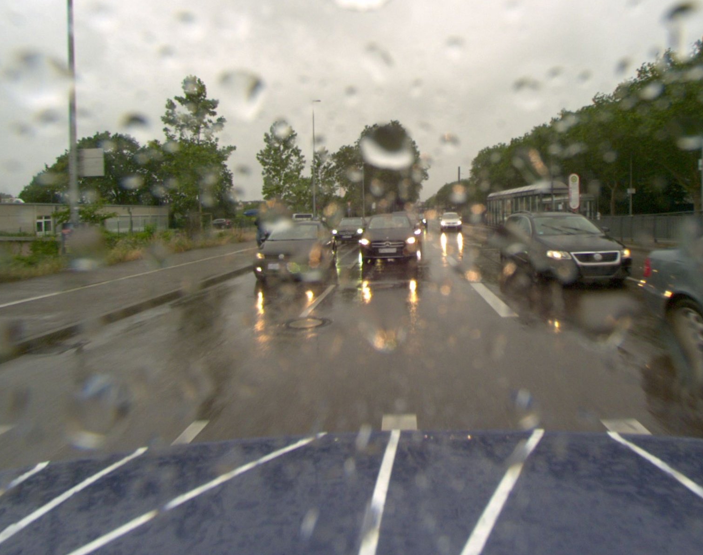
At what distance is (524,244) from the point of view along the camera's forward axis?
29.1ft

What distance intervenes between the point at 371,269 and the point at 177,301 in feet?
18.1

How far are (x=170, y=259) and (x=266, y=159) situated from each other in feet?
62.2

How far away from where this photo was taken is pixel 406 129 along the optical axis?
7339 centimetres

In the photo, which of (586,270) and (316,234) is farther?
(316,234)

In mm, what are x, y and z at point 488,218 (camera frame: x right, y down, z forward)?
(13795, -5932, 40641)

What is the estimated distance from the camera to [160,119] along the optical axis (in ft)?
63.9

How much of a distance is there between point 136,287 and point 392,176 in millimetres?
62605

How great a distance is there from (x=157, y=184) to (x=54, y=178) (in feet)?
52.7

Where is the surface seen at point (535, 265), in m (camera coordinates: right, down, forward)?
(3.72, -0.22, 8.18)

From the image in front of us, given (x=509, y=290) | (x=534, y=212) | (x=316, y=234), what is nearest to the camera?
(x=509, y=290)

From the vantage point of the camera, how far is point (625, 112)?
48940 mm

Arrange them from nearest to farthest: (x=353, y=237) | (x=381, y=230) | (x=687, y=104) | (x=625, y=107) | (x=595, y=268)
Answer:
1. (x=595, y=268)
2. (x=381, y=230)
3. (x=353, y=237)
4. (x=687, y=104)
5. (x=625, y=107)

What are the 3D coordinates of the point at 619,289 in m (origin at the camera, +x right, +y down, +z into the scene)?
(4.72, 0.22, 7.05)

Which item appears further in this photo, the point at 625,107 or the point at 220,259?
the point at 625,107

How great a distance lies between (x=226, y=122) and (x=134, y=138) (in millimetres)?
69326

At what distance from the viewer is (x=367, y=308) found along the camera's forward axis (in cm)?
761

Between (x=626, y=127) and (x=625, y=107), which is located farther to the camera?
(x=625, y=107)

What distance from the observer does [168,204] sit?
259ft

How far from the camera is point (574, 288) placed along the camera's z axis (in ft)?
24.1

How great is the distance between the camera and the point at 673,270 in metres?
3.91

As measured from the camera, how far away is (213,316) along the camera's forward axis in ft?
25.3

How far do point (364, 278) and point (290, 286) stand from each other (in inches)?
75.5
